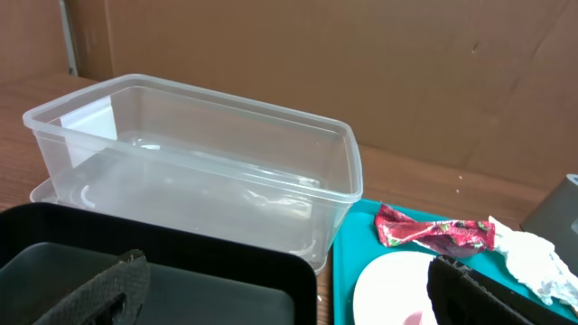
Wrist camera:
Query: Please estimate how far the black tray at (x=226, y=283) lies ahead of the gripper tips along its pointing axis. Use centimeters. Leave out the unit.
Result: 12.4
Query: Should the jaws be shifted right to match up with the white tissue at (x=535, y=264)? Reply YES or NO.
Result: YES
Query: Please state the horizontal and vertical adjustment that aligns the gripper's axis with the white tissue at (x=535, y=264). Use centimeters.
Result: 29.0 to the right, 18.7 down
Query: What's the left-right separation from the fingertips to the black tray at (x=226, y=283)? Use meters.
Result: 0.059 to the left
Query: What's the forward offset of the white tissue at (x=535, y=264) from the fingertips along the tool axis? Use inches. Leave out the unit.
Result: 7.3
